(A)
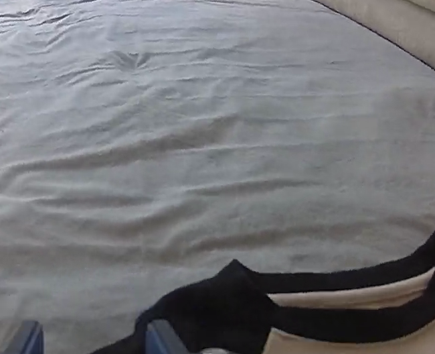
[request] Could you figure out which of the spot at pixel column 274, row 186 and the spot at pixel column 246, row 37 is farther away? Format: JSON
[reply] {"result": "spot at pixel column 246, row 37"}
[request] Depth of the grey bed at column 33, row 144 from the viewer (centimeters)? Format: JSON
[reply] {"result_cm": 43.1}
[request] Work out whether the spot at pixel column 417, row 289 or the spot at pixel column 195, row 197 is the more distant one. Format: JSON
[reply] {"result": "spot at pixel column 195, row 197"}
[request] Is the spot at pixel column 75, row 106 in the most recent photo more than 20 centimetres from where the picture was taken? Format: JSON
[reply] {"result": true}
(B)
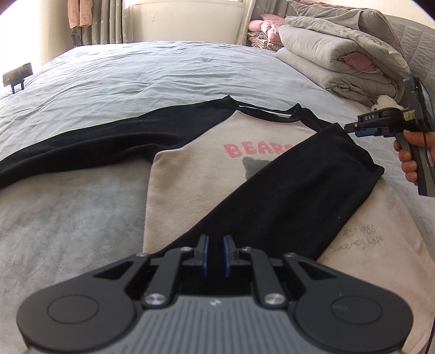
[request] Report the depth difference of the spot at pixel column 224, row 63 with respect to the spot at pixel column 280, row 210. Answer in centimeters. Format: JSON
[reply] {"result_cm": 46.3}
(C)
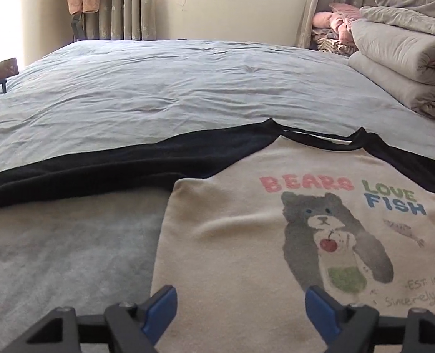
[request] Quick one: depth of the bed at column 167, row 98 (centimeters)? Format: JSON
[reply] {"result_cm": 54.2}
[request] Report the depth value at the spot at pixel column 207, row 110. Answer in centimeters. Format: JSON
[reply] {"result_cm": 48.5}
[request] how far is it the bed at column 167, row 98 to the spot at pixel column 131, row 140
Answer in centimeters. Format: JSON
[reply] {"result_cm": 18.5}
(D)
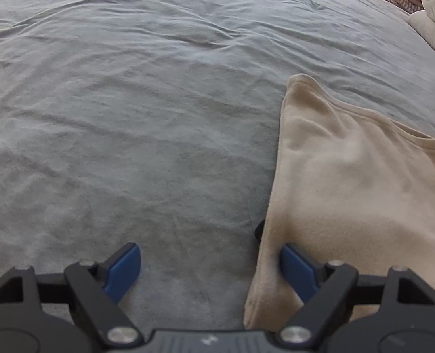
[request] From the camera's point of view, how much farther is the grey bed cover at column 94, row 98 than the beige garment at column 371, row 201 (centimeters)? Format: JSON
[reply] {"result_cm": 4.5}
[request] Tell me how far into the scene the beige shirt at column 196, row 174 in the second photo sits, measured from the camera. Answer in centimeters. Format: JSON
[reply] {"result_cm": 21.7}
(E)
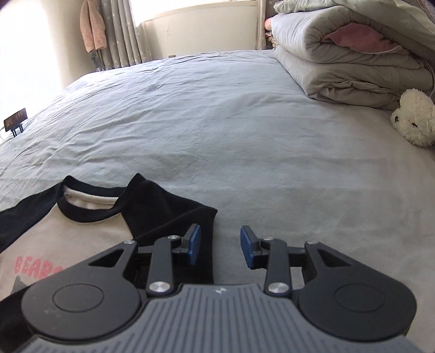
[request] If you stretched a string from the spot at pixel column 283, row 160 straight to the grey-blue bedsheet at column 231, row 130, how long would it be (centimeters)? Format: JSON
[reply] {"result_cm": 10.8}
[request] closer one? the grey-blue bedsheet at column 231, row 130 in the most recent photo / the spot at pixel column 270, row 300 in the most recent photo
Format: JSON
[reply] {"result": "spot at pixel column 270, row 300 in the most recent photo"}
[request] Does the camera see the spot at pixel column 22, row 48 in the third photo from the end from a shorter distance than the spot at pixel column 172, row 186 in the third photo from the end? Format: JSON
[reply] {"result": false}
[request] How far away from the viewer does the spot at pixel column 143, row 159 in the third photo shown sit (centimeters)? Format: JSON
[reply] {"result_cm": 33.3}
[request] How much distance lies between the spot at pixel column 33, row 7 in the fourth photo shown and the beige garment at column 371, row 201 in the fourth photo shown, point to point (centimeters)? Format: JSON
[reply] {"result_cm": 53.1}
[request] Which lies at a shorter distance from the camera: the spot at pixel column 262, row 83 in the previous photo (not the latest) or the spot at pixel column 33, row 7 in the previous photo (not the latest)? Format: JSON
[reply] {"result": "spot at pixel column 262, row 83 in the previous photo (not the latest)"}
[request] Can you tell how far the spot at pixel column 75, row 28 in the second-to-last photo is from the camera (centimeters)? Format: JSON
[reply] {"result_cm": 31.2}
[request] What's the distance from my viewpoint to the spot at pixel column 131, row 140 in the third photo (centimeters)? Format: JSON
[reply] {"result_cm": 38.8}
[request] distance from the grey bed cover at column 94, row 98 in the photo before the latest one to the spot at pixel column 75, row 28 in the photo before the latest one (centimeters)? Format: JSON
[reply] {"result_cm": 16.4}
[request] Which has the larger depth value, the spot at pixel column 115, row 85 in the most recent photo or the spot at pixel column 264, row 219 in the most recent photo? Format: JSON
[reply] {"result": "spot at pixel column 115, row 85 in the most recent photo"}
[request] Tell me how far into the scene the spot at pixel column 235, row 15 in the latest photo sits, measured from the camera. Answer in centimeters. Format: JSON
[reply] {"result_cm": 160.1}
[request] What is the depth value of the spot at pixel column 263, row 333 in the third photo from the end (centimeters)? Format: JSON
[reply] {"result_cm": 15.7}
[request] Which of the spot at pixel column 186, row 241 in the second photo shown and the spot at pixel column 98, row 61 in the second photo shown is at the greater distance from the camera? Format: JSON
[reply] {"result": "spot at pixel column 98, row 61 in the second photo shown"}
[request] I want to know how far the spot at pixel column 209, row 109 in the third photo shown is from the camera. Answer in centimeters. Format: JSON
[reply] {"result_cm": 49.3}
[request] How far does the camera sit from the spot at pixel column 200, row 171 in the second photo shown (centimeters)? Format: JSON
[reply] {"result_cm": 22.2}
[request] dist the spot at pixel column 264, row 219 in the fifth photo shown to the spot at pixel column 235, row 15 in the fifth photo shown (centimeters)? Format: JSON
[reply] {"result_cm": 227.0}
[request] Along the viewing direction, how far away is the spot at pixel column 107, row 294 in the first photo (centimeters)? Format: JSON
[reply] {"result_cm": 27.8}
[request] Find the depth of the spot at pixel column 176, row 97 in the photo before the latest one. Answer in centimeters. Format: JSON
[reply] {"result_cm": 25.4}
